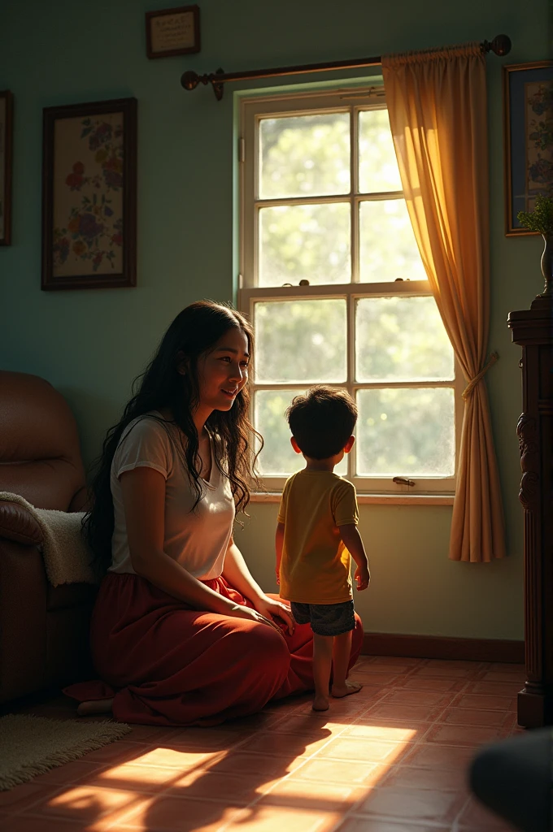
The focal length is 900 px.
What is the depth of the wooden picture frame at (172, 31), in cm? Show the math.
Opposite edges: (145, 31), (200, 31)
Physical span: about 23.2 cm
Span in pixels = 200 - 145 = 55 px
Depth = focal length * physical span / span in pixels = 900 * 23.2 / 55 = 379.6 cm
